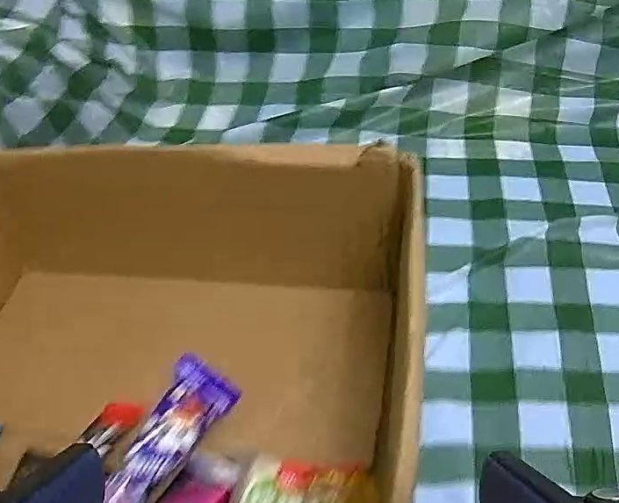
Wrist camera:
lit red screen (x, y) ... No lit red screen visible.
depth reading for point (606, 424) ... 35 cm.
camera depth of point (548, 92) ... 57 cm.
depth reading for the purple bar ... 32 cm.
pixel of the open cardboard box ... (158, 187)
